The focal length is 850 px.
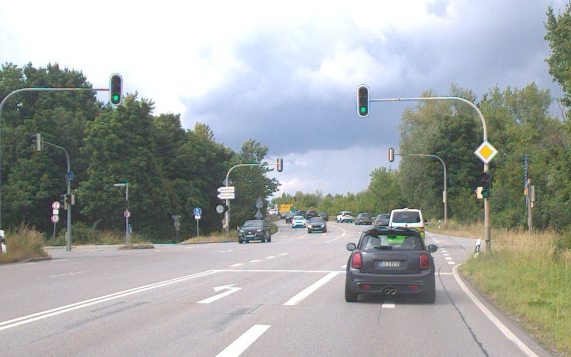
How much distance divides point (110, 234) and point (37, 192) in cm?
684

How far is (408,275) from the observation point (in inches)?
603

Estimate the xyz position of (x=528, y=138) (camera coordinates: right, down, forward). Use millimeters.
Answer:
(22520, -3549, 77490)

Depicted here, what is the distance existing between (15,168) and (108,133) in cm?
920

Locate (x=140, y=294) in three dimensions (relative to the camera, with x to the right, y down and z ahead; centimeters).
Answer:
(-293, 227, 1775)

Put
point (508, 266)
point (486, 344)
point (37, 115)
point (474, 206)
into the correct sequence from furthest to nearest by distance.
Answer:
point (37, 115) → point (474, 206) → point (508, 266) → point (486, 344)

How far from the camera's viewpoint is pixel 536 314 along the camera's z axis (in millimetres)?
13008

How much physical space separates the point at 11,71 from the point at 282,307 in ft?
241

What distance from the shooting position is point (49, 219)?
7300 cm

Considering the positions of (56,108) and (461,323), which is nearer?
(461,323)

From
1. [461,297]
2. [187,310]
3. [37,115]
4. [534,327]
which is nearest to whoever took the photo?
[534,327]

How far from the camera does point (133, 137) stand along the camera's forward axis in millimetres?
70218

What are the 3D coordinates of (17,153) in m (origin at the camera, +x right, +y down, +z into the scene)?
(-21.92, -1.87, 73.24)

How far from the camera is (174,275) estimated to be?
78.0 ft

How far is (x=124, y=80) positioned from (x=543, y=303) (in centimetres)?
1998

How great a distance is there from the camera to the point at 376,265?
15.2 m

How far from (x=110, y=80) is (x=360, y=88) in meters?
8.66

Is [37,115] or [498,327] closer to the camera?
[498,327]

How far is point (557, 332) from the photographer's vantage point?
440 inches

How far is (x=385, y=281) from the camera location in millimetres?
15264

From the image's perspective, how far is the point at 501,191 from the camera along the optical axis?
61763mm

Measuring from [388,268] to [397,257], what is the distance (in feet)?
0.83
